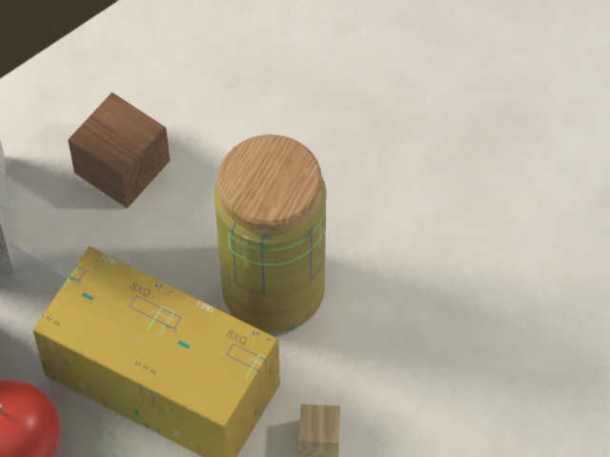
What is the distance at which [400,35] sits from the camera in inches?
57.84

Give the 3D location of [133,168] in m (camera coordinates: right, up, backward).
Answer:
(-0.112, 0.039, -1.374)

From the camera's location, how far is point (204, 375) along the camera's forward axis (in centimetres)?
126.8

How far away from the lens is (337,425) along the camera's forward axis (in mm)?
1303

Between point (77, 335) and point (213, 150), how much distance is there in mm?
201

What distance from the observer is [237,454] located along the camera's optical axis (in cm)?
131.7

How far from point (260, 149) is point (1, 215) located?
0.619 ft

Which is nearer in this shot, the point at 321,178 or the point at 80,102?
the point at 321,178

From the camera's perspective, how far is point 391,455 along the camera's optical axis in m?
1.320

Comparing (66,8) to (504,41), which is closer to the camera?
(504,41)

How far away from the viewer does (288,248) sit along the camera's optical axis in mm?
1254

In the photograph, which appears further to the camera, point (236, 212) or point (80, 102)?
point (80, 102)

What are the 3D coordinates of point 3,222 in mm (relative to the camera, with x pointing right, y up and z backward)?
(-193, 4, -1342)

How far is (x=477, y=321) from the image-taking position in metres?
1.364

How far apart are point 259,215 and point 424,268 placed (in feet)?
0.616

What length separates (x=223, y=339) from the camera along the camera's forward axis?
4.199ft

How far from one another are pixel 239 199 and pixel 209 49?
0.833 ft
